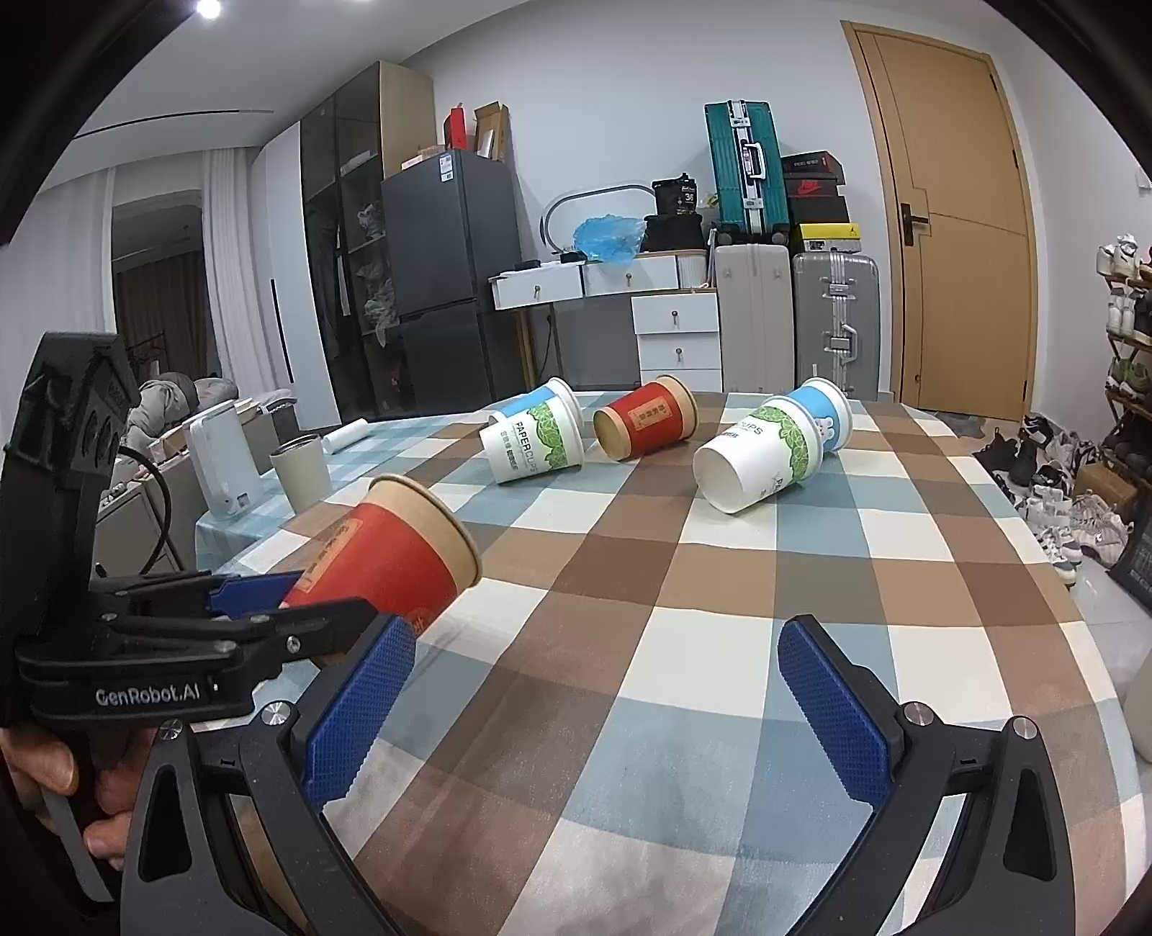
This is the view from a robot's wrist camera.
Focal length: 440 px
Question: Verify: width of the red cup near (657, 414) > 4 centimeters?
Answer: Yes

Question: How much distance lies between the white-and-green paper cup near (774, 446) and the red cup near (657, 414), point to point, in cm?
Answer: 14.2 centimeters

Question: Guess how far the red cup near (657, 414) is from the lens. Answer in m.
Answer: 0.412 meters

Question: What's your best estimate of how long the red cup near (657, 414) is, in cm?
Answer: 10.2 centimeters

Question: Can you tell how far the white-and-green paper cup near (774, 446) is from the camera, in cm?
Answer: 29.5 centimeters

